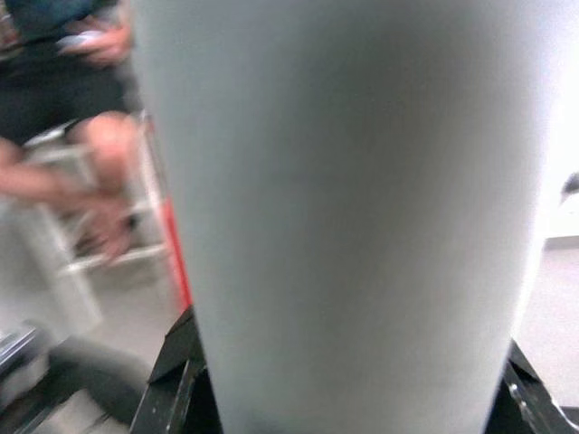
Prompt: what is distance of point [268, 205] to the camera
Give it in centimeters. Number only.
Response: 4.6

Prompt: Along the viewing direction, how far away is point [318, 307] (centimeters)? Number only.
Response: 5.1

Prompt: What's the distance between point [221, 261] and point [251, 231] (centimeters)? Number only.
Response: 0.8

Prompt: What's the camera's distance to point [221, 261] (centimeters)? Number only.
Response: 5.2

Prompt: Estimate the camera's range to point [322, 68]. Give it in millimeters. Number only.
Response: 39

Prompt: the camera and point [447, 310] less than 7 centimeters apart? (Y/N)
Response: Y

